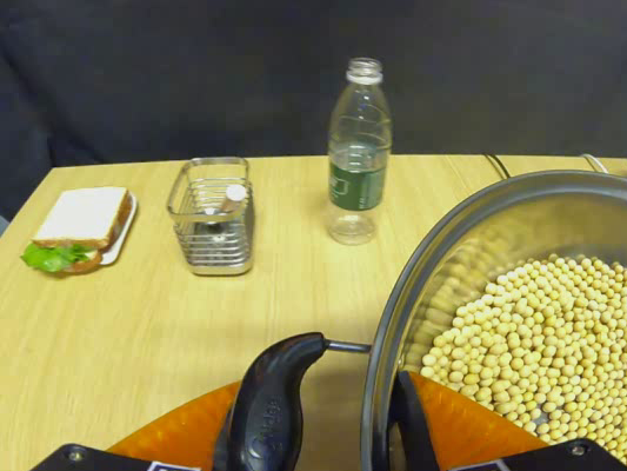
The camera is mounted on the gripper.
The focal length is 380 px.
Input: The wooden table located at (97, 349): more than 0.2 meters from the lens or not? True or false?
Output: True.
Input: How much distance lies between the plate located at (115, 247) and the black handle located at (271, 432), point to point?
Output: Approx. 0.332 meters.
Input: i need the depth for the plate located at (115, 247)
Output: Approx. 0.361 meters.
